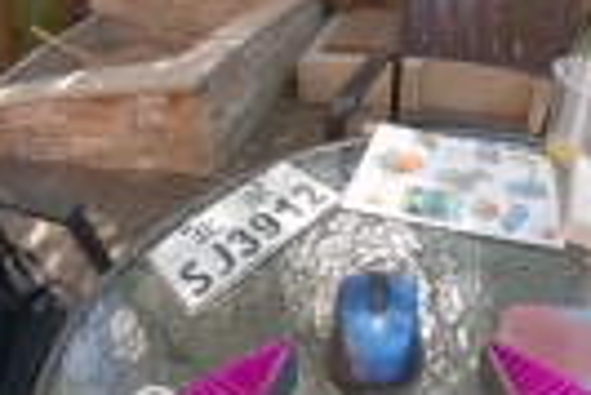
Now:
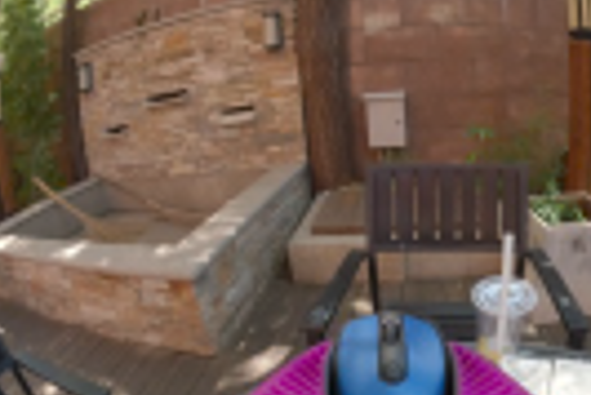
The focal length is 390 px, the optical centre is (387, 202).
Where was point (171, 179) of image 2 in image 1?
[176, 6]
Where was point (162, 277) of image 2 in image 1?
[159, 90]
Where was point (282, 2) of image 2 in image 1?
out of view
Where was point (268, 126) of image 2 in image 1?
out of view
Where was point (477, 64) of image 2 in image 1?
out of view
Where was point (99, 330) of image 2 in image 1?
[91, 162]
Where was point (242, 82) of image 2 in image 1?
out of view
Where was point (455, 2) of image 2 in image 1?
out of view
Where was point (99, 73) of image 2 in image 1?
out of view
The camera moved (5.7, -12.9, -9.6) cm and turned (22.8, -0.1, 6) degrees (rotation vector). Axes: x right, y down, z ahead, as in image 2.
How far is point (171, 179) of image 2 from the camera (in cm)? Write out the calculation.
Match in image 1: (176, 6)
Lens distortion: too large to triangulate
Depth ~ 328.0 cm
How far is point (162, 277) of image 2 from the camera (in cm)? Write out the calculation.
Match in image 1: (159, 90)
Lens distortion: too large to triangulate
Depth ~ 141.8 cm
